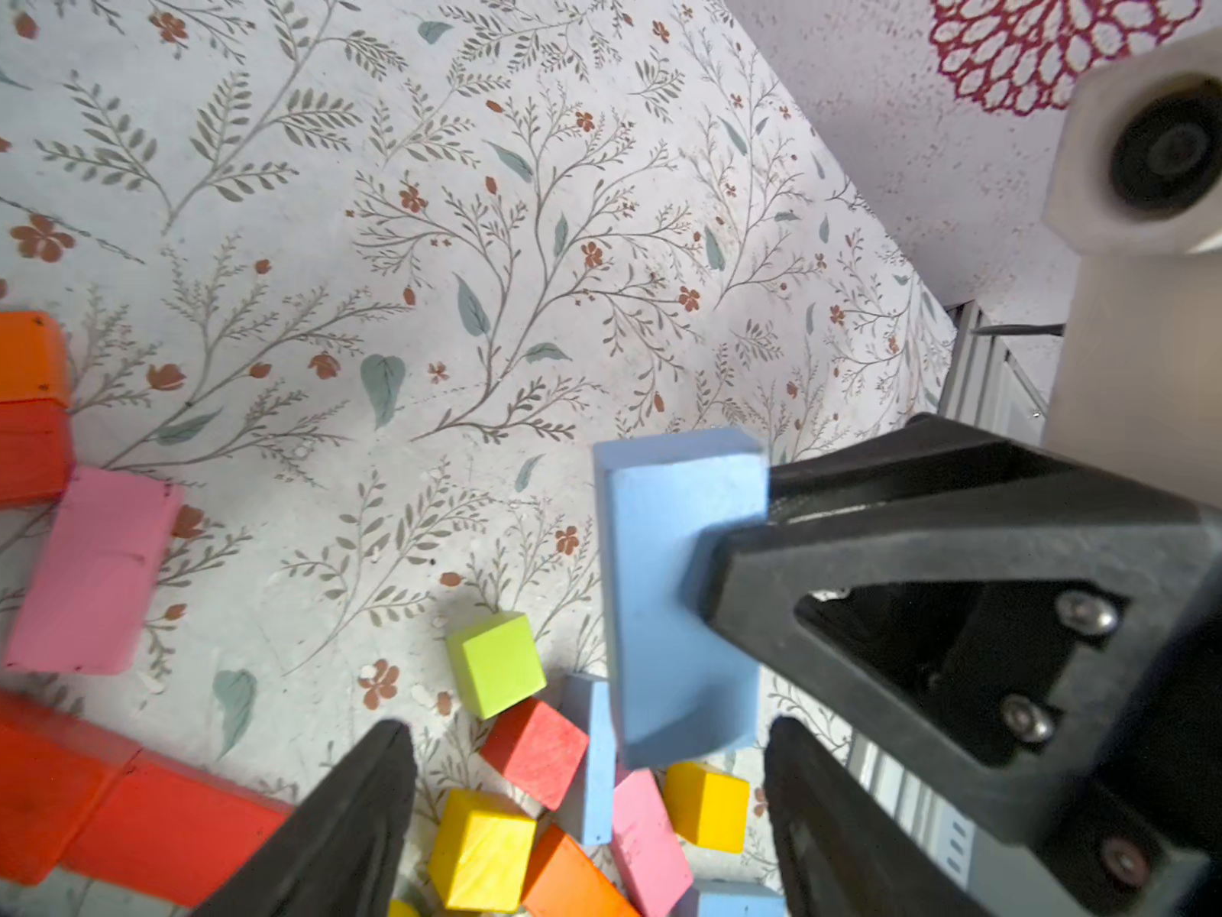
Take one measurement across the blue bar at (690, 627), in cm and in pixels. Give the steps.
True size: about 6.2 cm
Opposite edges: (679, 434), (699, 758)
Size in the image = sqrt((699 - 679)^2 + (758 - 434)^2) = 325 px
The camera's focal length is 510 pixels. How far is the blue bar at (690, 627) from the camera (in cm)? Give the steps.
Depth = focal length * true size / size in the image = 510 * 6.2 / 325 = 9.7 cm
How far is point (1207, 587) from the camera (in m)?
0.079
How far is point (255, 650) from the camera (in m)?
0.189
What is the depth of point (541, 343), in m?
0.270
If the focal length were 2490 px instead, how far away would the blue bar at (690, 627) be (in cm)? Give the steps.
Depth = focal length * true size / size in the image = 2490 * 6.2 / 325 = 47.5 cm
